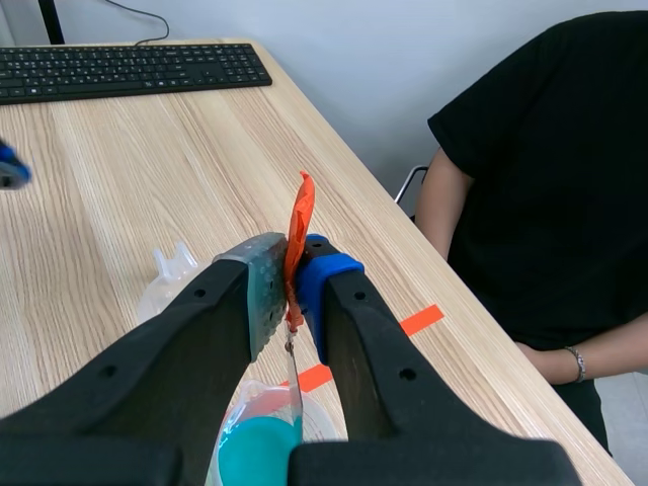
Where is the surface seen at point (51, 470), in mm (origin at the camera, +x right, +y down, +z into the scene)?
(-31, 25, 43)

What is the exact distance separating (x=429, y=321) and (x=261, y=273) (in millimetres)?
420

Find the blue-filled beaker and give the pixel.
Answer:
[260, 447]

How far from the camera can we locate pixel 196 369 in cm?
8.1

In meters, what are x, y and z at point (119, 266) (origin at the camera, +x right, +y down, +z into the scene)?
(-0.233, 0.029, 0.436)

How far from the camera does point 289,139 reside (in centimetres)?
64.6

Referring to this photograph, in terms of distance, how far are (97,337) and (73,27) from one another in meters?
0.80

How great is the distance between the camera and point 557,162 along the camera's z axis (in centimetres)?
55.5

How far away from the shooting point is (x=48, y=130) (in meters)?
0.53

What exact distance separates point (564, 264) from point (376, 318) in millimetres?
614

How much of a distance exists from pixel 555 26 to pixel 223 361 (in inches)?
25.80

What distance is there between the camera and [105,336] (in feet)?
1.27

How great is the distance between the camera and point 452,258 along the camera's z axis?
2.361ft

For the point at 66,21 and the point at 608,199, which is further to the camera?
the point at 66,21

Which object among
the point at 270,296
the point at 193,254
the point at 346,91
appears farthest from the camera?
the point at 346,91

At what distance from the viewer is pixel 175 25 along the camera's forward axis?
2.666 feet

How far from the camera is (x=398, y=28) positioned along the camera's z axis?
753 mm

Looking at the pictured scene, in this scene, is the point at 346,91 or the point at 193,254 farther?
the point at 346,91
